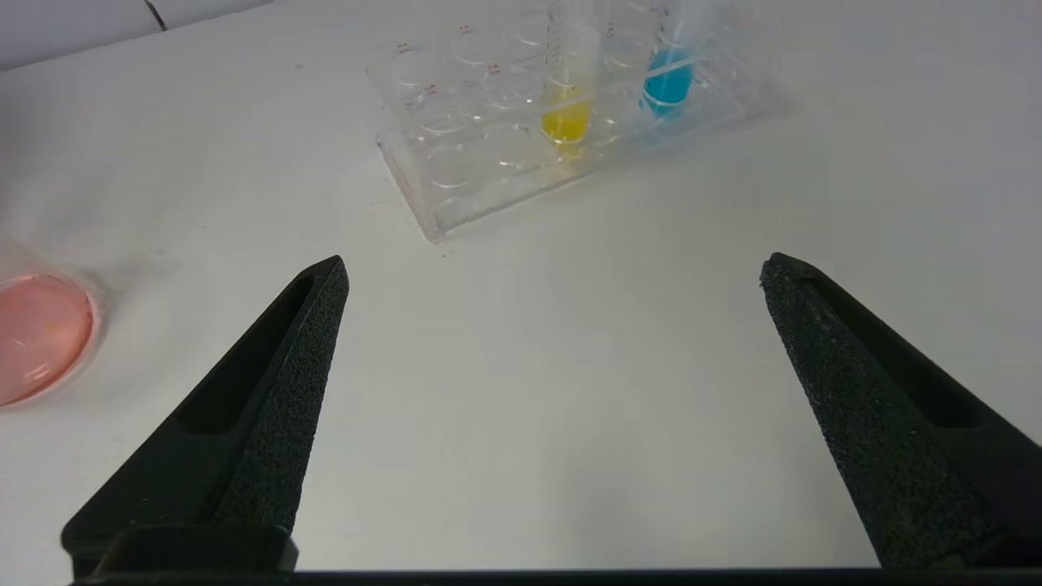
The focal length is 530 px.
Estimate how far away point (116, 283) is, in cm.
29.3
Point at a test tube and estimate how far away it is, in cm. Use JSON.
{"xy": [573, 35], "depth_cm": 26.9}
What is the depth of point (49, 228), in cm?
30.7
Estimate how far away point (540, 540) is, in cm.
24.3
